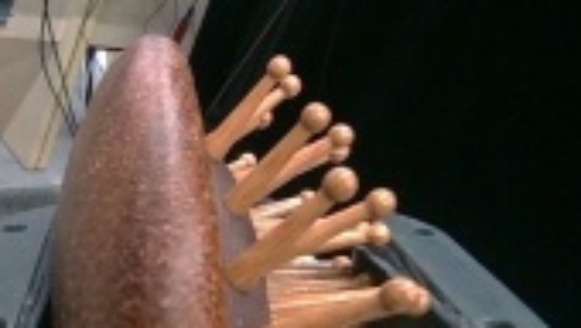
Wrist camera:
Prompt: Find the distance between point [210, 46] and the camera. Report lengths in centimetres. Leave out the unit.
Response: 143

Prompt: Give me the range from the camera to point [562, 52]. Report lengths in centimetres. Leave out the unit.
Response: 128

Prompt: I want to know how far point [220, 32] is from the camera. Report lengths in centimetres. Leave out the unit.
Response: 142

Prompt: How far is point [206, 100] from me, looking through this camera? Report lengths in centimetres. Leave out the unit.
Response: 146

Prompt: Which is farther out, point [507, 100] or point [73, 52]?
Response: point [73, 52]

Prompt: does the camera sit more than 60 cm from point [456, 131]
(yes/no)
Response: yes

Prompt: Roughly how far is point [562, 52] from point [456, 131] in the actual scene? Report lengths in centimetres. Leave out the unit.
Response: 21

